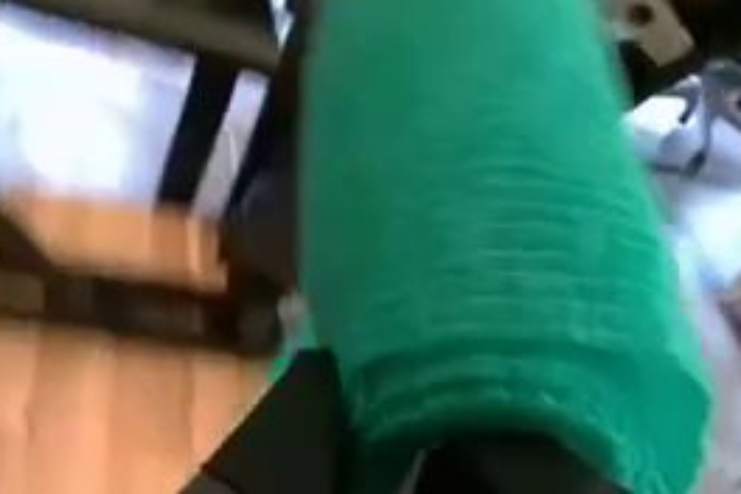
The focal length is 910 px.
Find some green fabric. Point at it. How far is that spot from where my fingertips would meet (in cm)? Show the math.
Where the fingertips would meet: pixel (378, 391), depth ~ 10.9 cm
Green fabric: pixel (489, 287), depth ~ 9.2 cm
Forward = object depth - fingertip depth = 9.2 - 10.9 = -1.7 cm
Right of the fingertips ~ 1.0 cm
Down from the fingertips ~ -1.3 cm
Distance = sqrt(forward**2 + right**2 + down**2) = sqrt((-1.7)**2 + 1.0**2 + (-1.3)**2) = 2.4 cm
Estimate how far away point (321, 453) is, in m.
0.08
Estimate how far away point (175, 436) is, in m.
0.70
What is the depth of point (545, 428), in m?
0.08
